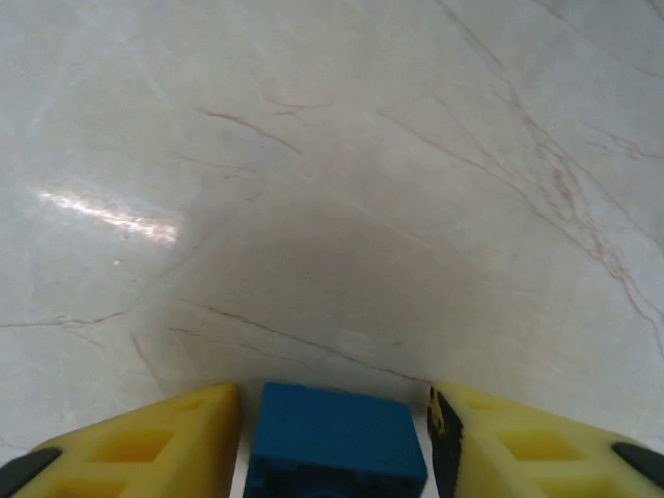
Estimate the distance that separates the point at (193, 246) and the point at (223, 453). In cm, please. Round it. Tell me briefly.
Straight line: 4 centimeters.
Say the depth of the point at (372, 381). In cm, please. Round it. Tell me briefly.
Roughly 9 centimeters.
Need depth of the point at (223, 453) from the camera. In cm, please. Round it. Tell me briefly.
8 centimeters.
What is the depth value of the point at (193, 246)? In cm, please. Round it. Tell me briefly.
Depth: 8 centimeters.
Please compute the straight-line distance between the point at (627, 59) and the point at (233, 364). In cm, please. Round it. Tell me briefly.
approx 10 centimeters
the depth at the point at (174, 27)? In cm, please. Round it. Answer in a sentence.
The camera is 7 centimeters from the point at (174, 27).
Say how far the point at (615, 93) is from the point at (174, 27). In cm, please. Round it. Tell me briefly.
Looks like 8 centimeters.
